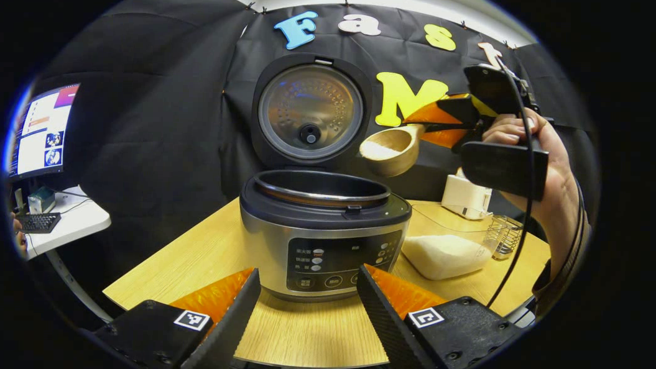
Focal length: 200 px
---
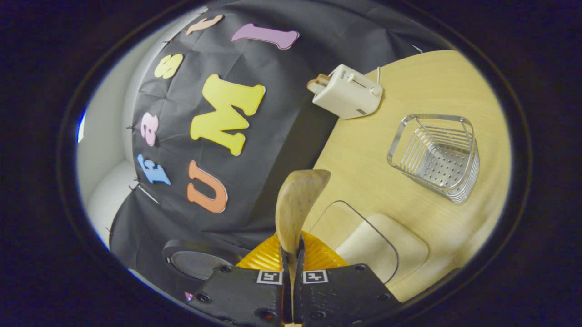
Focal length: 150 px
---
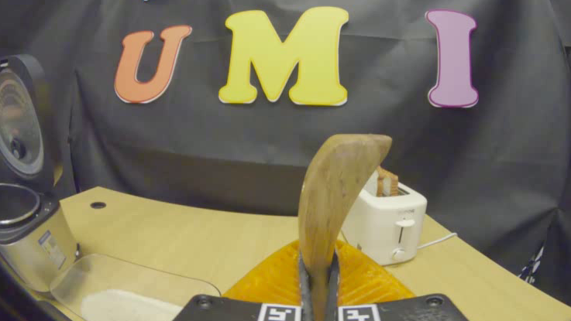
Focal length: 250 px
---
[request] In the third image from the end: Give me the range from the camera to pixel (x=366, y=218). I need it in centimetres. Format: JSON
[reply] {"value_cm": 17.4}
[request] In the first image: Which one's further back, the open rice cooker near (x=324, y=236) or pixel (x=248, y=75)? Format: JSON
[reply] {"value": "pixel (x=248, y=75)"}
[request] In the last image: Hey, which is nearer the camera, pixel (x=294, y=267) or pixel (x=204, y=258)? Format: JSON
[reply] {"value": "pixel (x=294, y=267)"}
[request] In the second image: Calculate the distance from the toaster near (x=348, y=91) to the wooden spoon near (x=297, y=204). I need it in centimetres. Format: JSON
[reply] {"value_cm": 38.2}
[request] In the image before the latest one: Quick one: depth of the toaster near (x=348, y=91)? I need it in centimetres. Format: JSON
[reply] {"value_cm": 32.6}
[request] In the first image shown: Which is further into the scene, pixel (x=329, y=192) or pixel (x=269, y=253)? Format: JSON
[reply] {"value": "pixel (x=329, y=192)"}
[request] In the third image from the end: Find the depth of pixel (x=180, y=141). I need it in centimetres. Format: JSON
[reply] {"value_cm": 61.9}
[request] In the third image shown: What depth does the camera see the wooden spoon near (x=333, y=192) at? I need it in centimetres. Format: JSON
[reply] {"value_cm": 9.7}
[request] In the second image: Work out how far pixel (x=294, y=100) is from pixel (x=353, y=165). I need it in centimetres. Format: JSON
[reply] {"value_cm": 37.5}
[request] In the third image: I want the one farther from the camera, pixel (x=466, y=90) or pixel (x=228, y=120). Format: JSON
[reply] {"value": "pixel (x=228, y=120)"}
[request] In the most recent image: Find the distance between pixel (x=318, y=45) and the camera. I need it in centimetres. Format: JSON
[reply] {"value_cm": 58.3}
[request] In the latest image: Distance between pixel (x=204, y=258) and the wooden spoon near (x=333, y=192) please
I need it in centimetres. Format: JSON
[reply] {"value_cm": 48.0}
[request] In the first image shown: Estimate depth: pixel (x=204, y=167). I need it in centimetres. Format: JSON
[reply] {"value_cm": 71.4}
